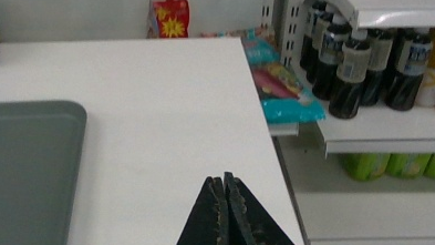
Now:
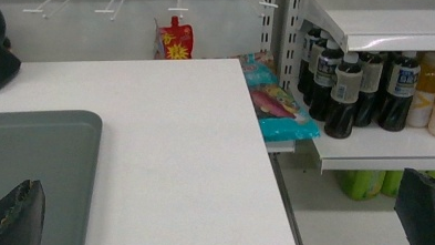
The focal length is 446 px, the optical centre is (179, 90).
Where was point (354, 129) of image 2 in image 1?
[360, 108]
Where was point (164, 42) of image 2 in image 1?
[158, 17]
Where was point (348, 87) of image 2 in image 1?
[355, 65]
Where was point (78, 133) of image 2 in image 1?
[58, 127]
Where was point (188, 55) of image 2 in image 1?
[184, 31]
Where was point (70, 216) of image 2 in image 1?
[48, 229]
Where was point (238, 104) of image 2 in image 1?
[240, 91]
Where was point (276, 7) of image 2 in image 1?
out of view
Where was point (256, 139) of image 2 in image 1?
[261, 132]
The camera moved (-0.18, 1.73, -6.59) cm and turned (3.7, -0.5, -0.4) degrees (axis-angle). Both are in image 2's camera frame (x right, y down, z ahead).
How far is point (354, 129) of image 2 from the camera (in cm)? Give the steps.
Match in image 1: (360, 108)
Lens distortion: small
Corrected for the turn = (360, 108) rotated by (-3.7, 0.5, 0.4) degrees = (365, 138)
Parallax in x = 365 - 354 = 11 px
Pixels from centre = 365 - 179 = 186 px
Depth = (focal length * move right - pixels from centre * move ahead) / parallax = (446 * (-0.18) - 186 * (-6.59)) / 11 = (-80.28 - (-1225.74)) / 11 = 1145.46 / 11 = 104.1 cm
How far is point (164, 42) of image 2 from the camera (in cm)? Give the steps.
Match in image 1: (158, 17)
Lens distortion: small
Corrected for the turn = (158, 17) rotated by (-3.7, 0.5, 0.4) degrees = (162, 46)
Parallax in y = 46 - 42 = 4 px, too small to triangulate
Estimated depth ~ 113.8 cm
